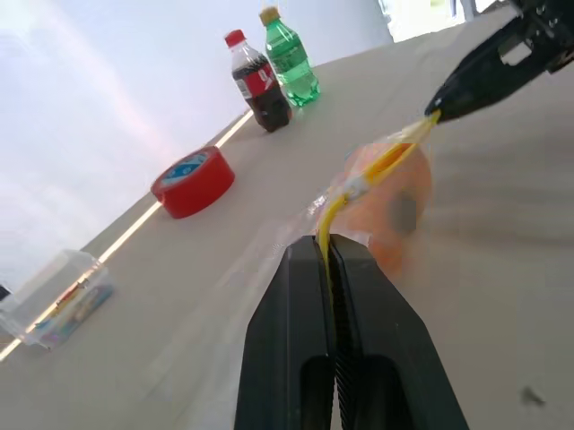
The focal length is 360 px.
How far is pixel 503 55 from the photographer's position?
0.198 metres

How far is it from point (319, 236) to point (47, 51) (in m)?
0.843

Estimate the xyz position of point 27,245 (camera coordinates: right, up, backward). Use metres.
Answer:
(-0.534, -0.056, -0.722)

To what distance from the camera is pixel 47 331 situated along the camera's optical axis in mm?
392

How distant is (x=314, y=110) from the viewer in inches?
23.54

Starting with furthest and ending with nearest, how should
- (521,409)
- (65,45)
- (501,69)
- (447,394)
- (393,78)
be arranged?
1. (65,45)
2. (393,78)
3. (501,69)
4. (521,409)
5. (447,394)

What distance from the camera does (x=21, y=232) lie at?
71.3 cm

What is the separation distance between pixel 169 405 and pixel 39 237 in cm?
66.0

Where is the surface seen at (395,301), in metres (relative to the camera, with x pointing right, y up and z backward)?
(0.021, -0.016, -0.068)

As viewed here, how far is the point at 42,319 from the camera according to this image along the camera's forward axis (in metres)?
0.410

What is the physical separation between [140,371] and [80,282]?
0.658 feet

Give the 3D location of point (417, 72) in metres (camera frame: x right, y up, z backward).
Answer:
(0.187, 0.212, -0.508)

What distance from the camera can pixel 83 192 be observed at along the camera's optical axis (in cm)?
77.7

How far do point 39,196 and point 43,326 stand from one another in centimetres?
43.5

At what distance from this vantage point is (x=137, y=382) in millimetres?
278

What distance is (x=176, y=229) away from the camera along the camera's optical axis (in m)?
0.494

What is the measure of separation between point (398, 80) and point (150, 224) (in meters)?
0.436

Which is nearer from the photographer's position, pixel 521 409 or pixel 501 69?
pixel 521 409

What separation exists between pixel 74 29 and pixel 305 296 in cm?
88.1

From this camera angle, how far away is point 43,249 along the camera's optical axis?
741 mm

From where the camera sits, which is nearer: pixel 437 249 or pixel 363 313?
pixel 363 313

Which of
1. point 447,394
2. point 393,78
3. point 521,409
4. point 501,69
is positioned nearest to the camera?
point 447,394
